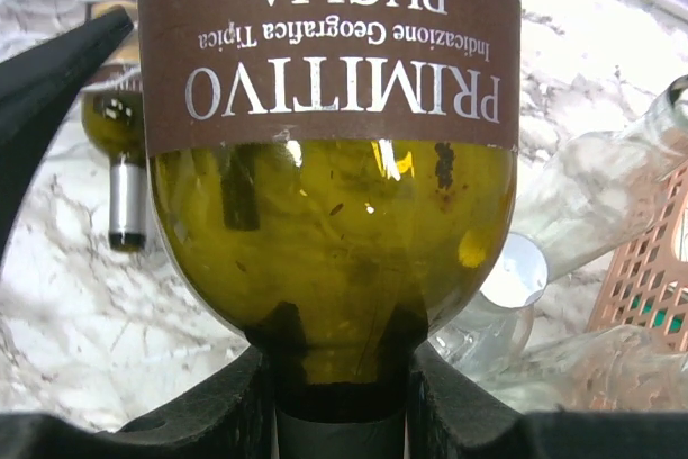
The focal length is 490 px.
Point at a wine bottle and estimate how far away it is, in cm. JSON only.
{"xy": [332, 101], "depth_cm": 7.8}
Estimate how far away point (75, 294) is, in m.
0.429
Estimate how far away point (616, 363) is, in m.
0.232
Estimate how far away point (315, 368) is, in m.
0.100
